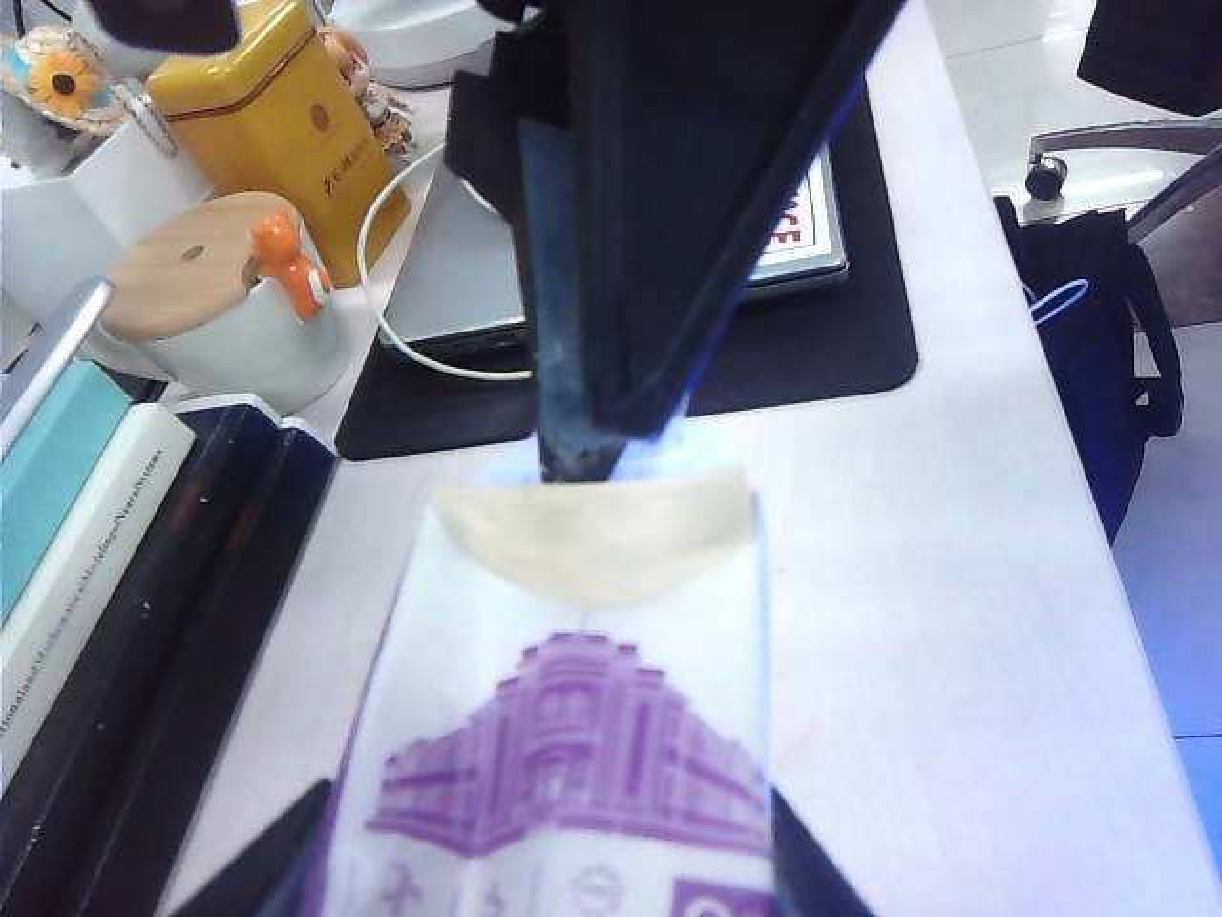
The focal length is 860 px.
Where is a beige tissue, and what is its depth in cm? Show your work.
Location: (594, 537)
Endpoints: (463, 550), (753, 533)
Apparent size = √((753 - 463)² + (550 - 533)²) = 290 px
Real size ≈ 3.9 cm
Distance from the camera = focal length × real size / apparent size = 860 × 3.9 / 290 = 11.6 cm
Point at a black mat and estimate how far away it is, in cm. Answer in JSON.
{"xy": [841, 344], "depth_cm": 36.8}
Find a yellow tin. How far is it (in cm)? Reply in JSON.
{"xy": [270, 115], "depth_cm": 44.4}
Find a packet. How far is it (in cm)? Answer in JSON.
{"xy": [575, 767], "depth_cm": 8.9}
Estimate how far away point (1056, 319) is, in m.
0.785
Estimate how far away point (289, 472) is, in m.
0.383
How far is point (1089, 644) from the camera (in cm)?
26.2
